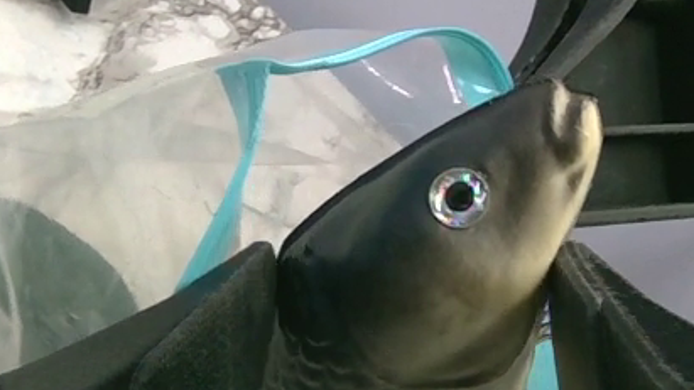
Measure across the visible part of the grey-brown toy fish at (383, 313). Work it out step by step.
Actual span ≈ 4.8 cm
Opposite edges: (278, 280), (529, 359)
Apparent span = √((529 − 278)² + (359 − 280)²) = 263 px
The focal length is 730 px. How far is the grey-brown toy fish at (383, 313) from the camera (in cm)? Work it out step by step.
Depth = focal length × actual span / apparent span = 730 × 4.8 / 263 = 13.3 cm
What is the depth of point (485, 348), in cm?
12.7
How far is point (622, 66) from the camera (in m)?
0.198
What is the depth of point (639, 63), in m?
0.202
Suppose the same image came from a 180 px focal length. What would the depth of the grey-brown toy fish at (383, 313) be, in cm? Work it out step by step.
Depth = focal length × actual span / apparent span = 180 × 4.8 / 263 = 3.3 cm
